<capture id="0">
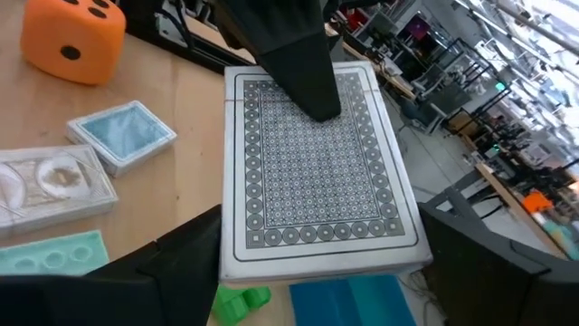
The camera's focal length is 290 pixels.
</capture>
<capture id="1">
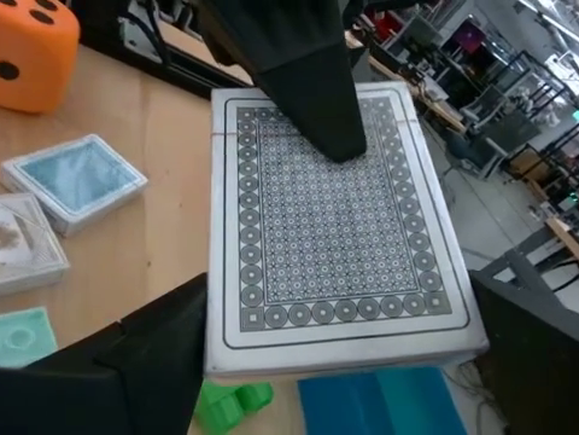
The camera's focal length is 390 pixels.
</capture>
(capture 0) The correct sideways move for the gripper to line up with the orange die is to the left.
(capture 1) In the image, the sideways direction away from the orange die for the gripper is right.
